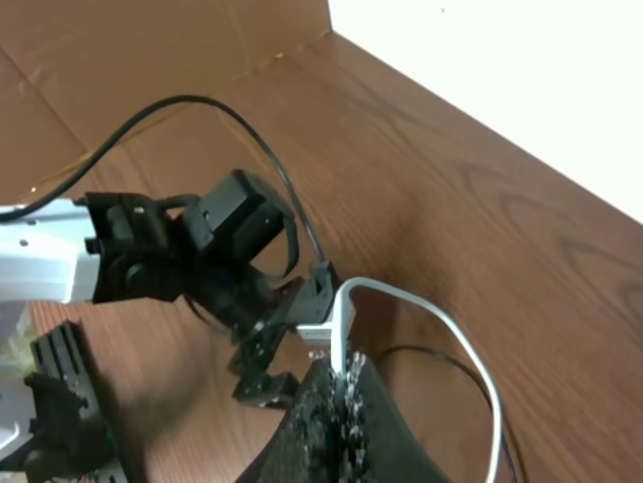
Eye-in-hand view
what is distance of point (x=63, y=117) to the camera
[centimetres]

81.4 cm

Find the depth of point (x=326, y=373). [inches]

3.3 in

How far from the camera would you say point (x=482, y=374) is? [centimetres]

52.5 cm

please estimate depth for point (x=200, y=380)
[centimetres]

58.7 cm

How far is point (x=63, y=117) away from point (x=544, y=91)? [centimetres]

82.7 cm

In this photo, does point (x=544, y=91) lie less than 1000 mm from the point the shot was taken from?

yes

